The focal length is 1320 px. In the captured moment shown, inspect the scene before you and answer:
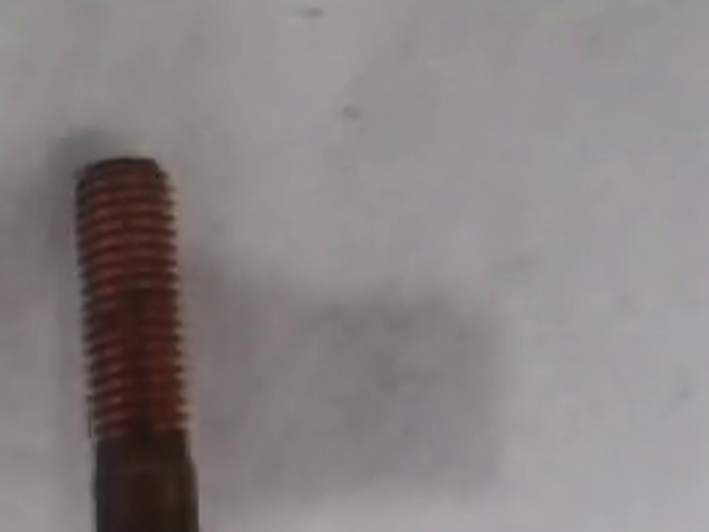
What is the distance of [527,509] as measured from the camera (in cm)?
15.8

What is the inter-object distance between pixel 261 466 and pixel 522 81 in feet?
0.17

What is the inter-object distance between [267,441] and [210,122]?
0.04 metres

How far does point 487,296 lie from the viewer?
15.0 cm

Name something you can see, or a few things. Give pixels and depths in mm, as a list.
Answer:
- copper-coloured flanged metal bolt (135, 342): 119 mm

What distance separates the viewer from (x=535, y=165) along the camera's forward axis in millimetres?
147

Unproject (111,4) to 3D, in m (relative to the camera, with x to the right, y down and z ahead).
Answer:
(-0.024, -0.026, 0.133)

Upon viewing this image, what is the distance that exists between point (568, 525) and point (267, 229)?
0.05 m

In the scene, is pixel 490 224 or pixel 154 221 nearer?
pixel 154 221

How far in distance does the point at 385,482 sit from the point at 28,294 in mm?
46

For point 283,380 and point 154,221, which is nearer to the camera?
point 154,221

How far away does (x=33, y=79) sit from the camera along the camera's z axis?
0.438ft

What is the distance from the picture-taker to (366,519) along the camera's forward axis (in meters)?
0.15

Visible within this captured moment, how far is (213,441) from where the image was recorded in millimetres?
147

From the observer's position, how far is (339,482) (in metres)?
0.15

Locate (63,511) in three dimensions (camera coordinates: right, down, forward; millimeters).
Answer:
(-33, 28, 145)

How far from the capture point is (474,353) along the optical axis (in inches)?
5.96
